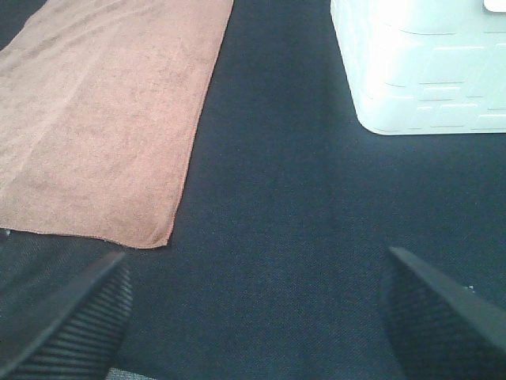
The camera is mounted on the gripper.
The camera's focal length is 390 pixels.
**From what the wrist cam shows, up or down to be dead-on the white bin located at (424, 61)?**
up

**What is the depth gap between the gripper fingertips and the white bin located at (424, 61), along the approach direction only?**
around 0.300 m

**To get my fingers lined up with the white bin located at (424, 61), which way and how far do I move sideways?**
right 0.174 m

